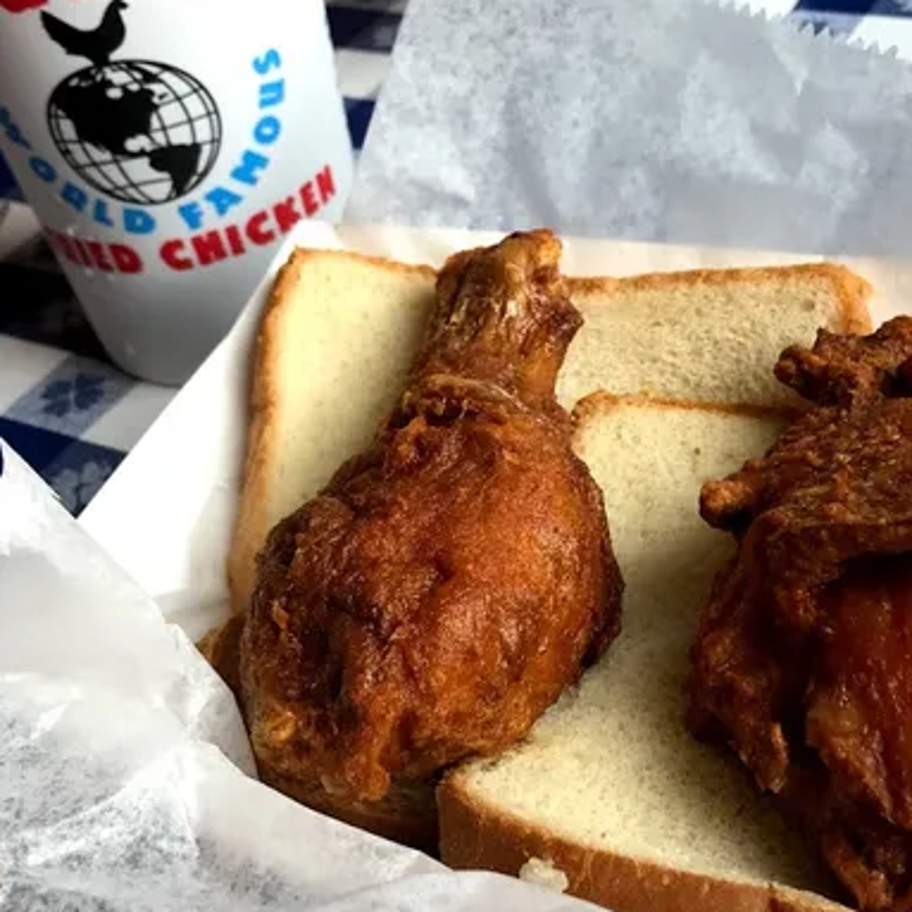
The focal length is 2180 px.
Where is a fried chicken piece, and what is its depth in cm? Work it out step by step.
Position in the image: (436, 563)
Endpoints: (336, 815), (560, 244)
Size in the image = sqrt((560 - 336)^2 + (815 - 244)^2) = 613 px
Actual size: about 9.5 cm
Distance from the camera = focal length * actual size / size in the image = 2180 * 9.5 / 613 = 33.8 cm
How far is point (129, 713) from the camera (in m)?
0.334
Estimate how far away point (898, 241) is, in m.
0.411
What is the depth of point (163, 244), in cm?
42.2
